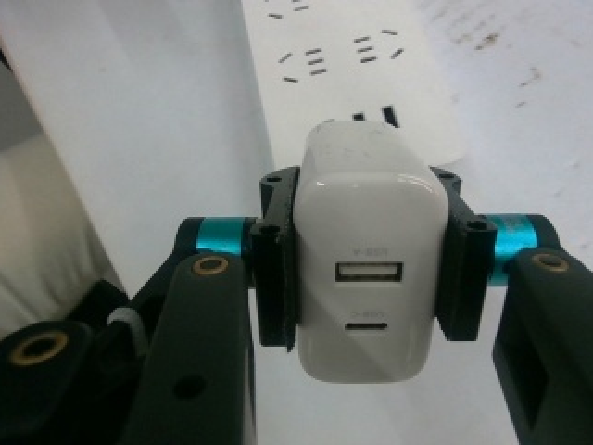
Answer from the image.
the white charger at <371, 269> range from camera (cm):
9
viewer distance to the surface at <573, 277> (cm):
7
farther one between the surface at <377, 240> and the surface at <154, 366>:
surface at <377, 240>
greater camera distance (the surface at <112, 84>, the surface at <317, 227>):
surface at <112, 84>
